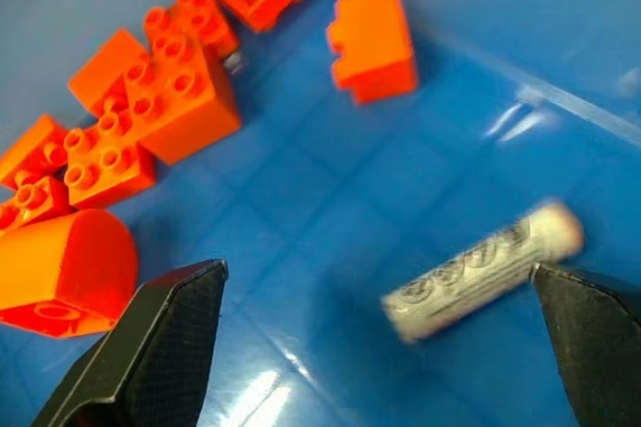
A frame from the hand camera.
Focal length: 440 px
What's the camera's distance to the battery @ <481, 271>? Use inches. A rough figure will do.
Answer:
4 in
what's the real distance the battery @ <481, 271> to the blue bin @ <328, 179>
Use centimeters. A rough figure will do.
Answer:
5 cm
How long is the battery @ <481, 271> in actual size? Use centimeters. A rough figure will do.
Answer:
5 cm
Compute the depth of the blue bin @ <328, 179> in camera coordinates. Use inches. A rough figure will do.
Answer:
5 in
